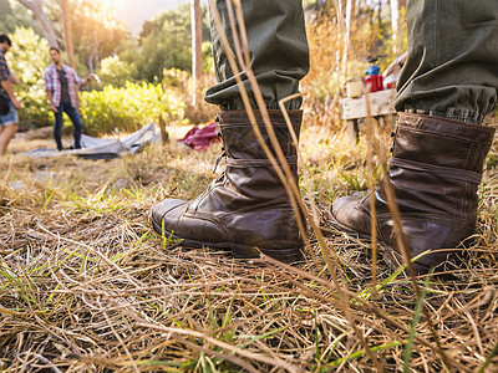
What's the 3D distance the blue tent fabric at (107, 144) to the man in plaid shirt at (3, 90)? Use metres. 1.67 m
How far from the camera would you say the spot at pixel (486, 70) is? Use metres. 1.44 m
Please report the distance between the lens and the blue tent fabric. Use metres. 4.84 m
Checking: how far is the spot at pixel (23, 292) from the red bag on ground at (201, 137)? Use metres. 3.18 m
